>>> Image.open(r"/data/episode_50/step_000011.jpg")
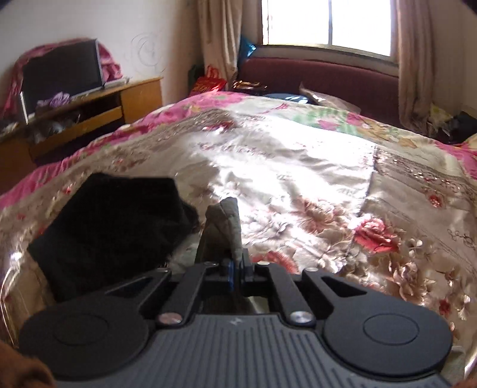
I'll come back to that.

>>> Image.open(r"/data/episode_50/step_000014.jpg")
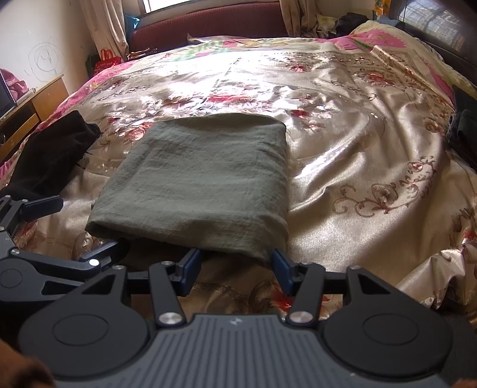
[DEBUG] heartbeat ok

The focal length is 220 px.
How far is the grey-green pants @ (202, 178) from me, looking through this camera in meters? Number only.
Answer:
0.219
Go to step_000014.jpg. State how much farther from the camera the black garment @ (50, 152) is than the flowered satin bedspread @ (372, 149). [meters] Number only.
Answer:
0.044
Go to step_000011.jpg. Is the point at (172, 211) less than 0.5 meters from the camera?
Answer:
yes
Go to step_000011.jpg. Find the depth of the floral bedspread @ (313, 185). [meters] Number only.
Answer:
0.441
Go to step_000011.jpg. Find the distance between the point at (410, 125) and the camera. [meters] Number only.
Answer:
1.430
